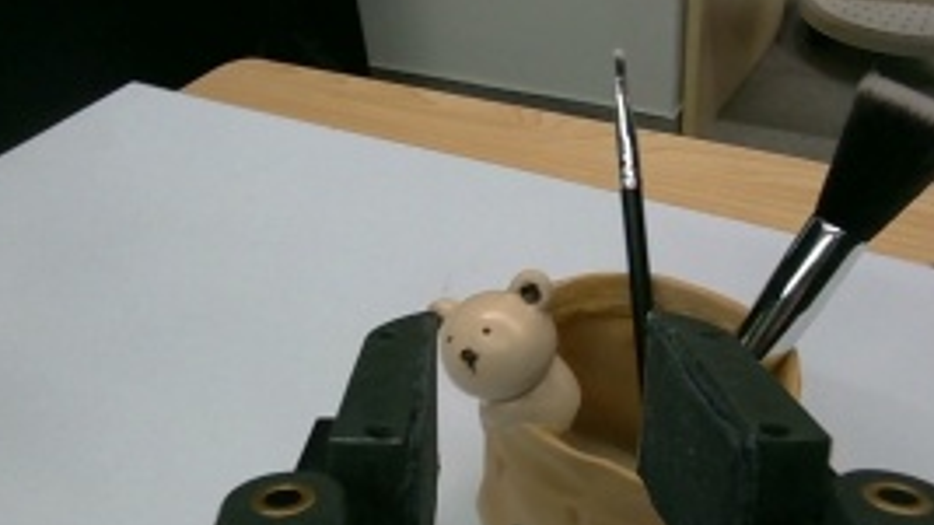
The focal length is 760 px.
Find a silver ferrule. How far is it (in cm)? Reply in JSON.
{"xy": [820, 253], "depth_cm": 17.1}
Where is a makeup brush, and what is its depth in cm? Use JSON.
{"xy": [904, 138], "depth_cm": 15.8}
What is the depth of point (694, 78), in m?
1.427
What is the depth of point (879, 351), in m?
0.281
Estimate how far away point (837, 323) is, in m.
0.293
